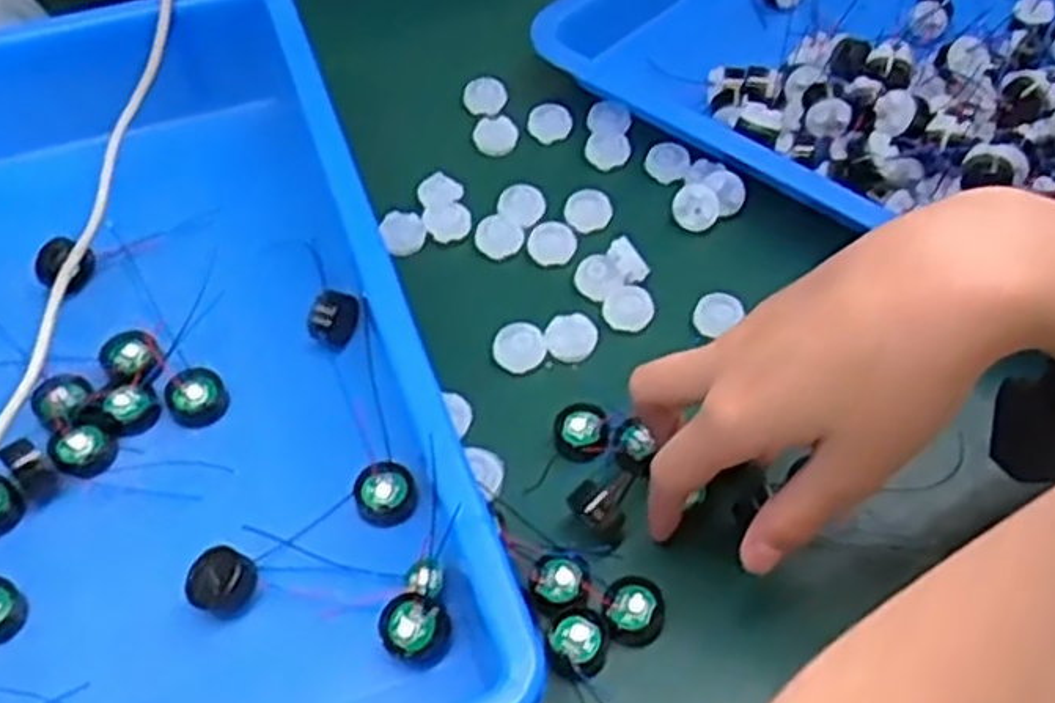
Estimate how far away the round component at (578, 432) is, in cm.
41.7
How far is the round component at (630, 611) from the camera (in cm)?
37.1
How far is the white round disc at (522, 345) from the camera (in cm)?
44.2
